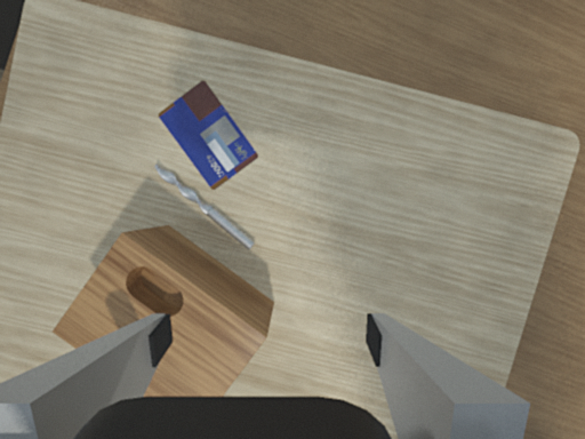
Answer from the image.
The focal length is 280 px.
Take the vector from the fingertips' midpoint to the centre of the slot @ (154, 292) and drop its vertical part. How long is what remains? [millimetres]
87 mm
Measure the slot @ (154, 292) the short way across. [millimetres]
24 mm
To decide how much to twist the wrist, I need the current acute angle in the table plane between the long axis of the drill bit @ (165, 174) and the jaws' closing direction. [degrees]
40 degrees
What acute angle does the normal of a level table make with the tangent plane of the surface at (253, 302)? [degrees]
0 degrees
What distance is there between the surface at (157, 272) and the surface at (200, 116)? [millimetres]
146 mm
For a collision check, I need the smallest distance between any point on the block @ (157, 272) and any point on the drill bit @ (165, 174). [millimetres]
26 mm
